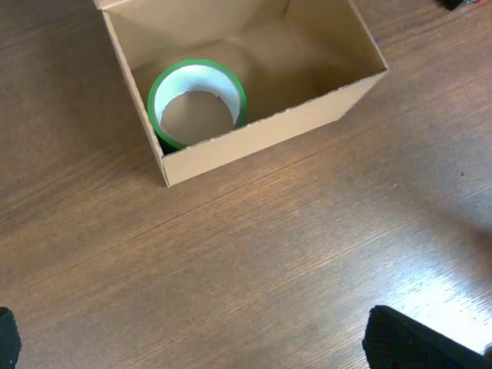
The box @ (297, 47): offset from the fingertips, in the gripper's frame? Right: 11.0 cm / up: 5.0 cm / forward: 35.0 cm
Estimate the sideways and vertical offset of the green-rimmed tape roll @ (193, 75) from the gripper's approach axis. Left: 0.2 cm / up: 2.8 cm
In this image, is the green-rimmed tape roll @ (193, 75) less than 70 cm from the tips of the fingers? Yep
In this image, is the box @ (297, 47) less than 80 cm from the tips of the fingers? Yep
